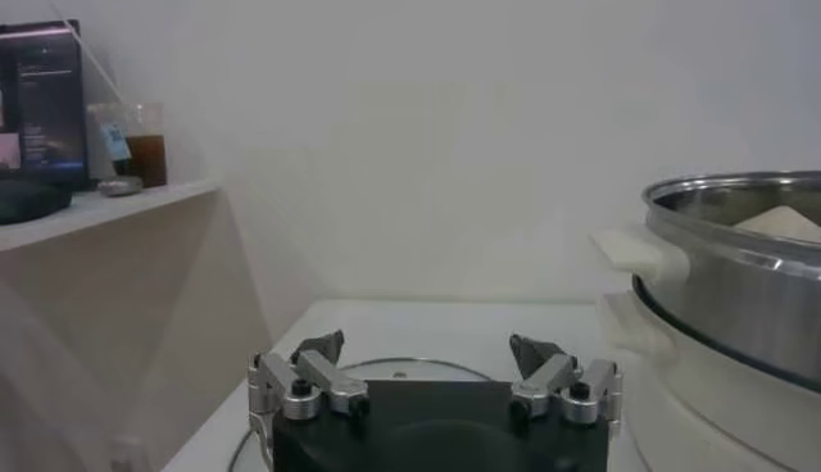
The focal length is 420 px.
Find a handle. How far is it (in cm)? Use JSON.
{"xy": [639, 254], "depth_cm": 27.8}
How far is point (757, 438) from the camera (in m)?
0.239
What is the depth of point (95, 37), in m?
0.671
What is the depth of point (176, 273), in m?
0.768
